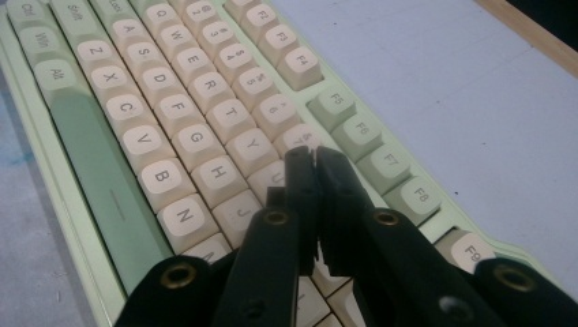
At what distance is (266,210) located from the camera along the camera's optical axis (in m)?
0.076

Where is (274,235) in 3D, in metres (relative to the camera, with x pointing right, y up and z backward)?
(-0.003, -0.016, -0.067)

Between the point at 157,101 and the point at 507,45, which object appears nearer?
the point at 157,101

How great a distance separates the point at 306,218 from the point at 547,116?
0.816ft

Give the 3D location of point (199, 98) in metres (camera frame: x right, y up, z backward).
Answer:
(-0.041, 0.030, -0.136)

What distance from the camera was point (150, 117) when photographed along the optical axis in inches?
5.04

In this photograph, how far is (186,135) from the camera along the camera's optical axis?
0.124m

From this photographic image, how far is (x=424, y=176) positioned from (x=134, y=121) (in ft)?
0.413

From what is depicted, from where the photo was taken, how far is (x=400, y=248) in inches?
2.43

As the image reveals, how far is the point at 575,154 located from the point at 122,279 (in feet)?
0.942

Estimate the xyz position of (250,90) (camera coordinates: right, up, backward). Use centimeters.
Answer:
(-1.7, 3.4, -13.8)

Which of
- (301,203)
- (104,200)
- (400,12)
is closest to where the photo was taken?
(301,203)

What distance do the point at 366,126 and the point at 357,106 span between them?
0.046 ft

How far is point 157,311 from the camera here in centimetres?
5.2

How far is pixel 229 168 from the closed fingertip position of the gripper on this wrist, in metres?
0.034

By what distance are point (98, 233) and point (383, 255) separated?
10.2cm

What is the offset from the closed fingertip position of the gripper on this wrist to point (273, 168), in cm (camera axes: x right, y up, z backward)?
(-1.5, 0.7, -1.0)

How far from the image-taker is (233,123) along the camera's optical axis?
13.0 centimetres

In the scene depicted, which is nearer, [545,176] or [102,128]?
[102,128]

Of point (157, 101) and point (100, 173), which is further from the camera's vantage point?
point (157, 101)

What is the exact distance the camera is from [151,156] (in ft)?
0.385

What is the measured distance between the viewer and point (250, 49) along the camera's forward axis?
156 millimetres

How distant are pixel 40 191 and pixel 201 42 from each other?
0.336 ft

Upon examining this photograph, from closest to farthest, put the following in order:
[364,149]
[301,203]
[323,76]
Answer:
[301,203], [364,149], [323,76]

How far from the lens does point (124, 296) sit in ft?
0.330

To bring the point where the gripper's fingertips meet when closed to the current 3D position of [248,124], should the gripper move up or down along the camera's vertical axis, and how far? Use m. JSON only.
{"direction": "up", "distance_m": 0.026}

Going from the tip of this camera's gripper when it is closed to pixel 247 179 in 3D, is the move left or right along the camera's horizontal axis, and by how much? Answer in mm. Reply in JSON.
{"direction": "left", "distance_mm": 26}
